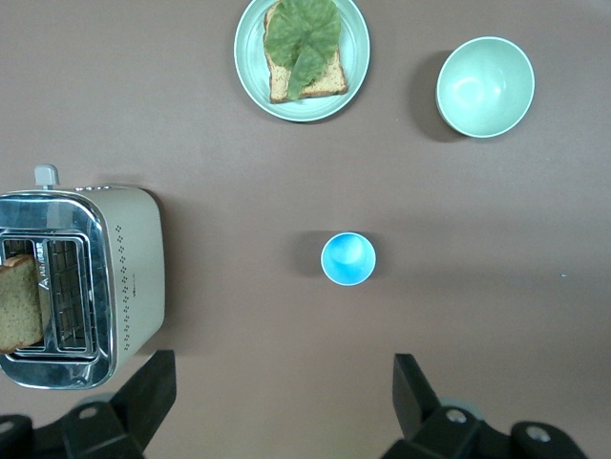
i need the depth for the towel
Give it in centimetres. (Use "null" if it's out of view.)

null

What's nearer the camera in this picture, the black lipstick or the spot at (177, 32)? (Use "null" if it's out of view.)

null

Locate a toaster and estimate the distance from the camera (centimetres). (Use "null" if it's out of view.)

(81, 287), 44.4 cm

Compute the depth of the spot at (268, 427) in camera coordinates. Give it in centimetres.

66.5

